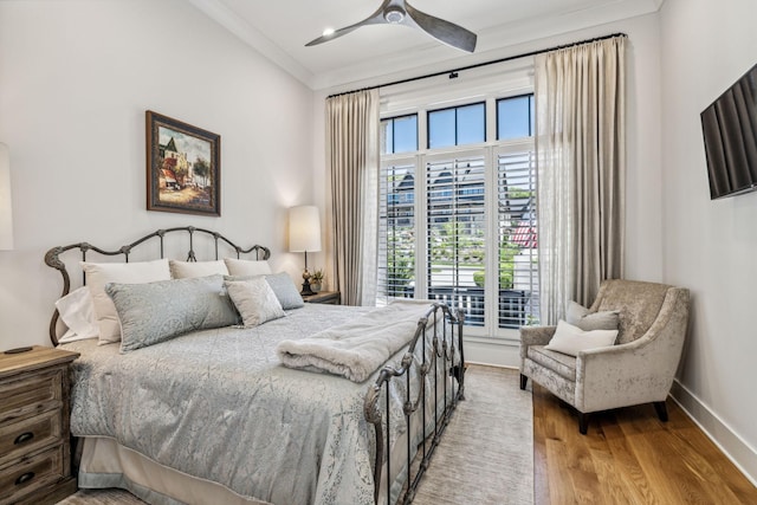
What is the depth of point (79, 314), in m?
2.22
